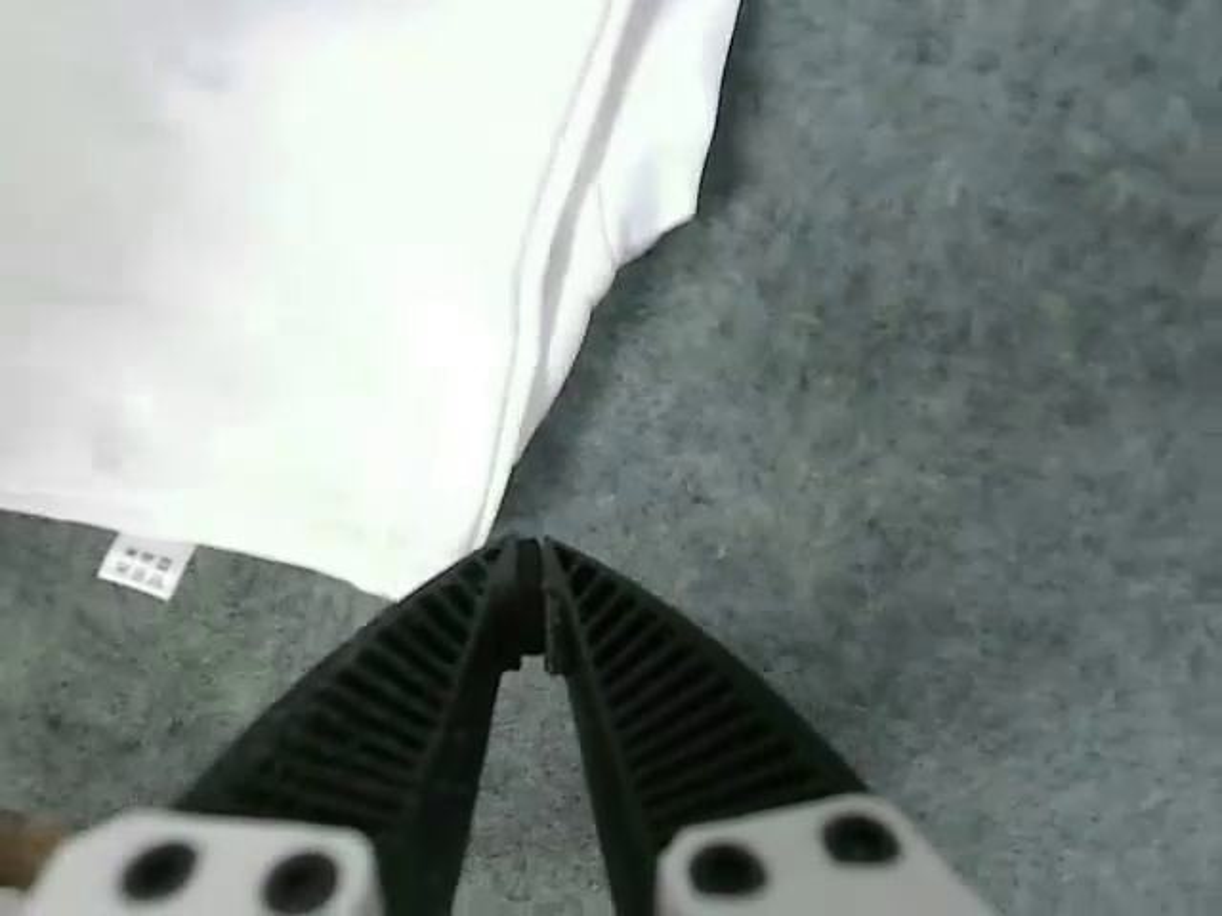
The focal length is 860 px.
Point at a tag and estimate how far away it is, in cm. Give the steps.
Location: (146, 563)
Endpoints: (110, 549), (182, 573)
Size in pixels = √((182 − 110)² + (573 − 549)²) = 76 px
Physical size ≈ 1.6 cm
Distance = focal length × physical size / size in pixels = 860 × 1.6 / 76 = 18.1 cm
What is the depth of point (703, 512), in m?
0.198
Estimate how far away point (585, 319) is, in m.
0.174
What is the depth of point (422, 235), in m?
0.167
